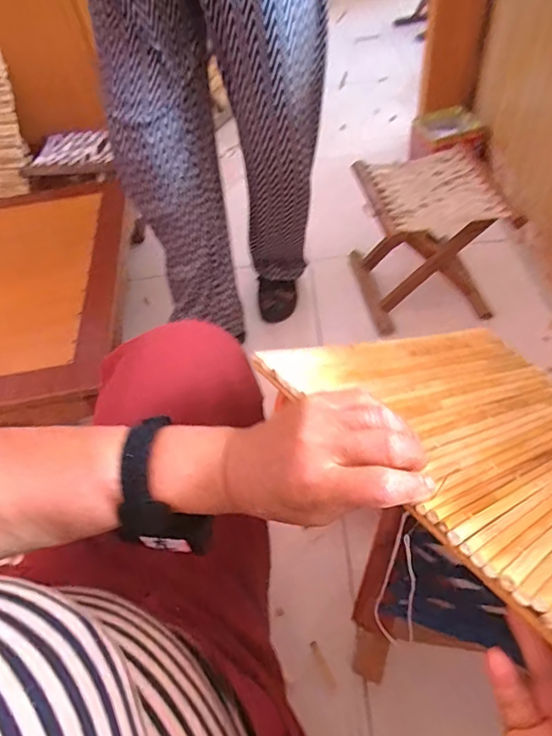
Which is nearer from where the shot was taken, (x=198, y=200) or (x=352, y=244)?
(x=198, y=200)

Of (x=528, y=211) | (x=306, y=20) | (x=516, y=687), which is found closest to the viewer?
(x=516, y=687)

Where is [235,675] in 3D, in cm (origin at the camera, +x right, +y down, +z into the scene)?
(-3.1, 23.7, 37.3)

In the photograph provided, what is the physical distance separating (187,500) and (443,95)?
58.30 inches

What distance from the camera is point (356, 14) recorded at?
2.223 metres

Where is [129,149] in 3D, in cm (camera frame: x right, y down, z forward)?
(-22.7, -33.8, 74.9)

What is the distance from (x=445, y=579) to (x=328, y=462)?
11.18 inches

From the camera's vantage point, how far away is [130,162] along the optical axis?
762 millimetres

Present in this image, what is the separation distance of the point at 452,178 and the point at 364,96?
3.305 feet

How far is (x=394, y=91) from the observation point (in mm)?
1778

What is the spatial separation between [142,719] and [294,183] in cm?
74.3

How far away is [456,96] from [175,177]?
3.333 ft

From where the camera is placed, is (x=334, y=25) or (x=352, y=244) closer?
(x=352, y=244)

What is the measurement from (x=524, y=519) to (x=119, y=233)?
934mm

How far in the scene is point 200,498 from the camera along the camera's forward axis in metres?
0.316

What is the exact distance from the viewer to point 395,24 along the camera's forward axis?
2089 mm

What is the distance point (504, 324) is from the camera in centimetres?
102.5

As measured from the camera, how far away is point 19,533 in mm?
317

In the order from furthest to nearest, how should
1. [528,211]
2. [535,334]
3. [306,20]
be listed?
[528,211], [535,334], [306,20]

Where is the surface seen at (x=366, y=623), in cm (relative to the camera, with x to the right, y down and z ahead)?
(8.6, 24.4, 46.3)

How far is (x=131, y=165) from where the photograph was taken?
0.765 m

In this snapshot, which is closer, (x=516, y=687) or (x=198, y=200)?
(x=516, y=687)

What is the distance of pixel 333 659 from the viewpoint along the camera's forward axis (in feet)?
2.202
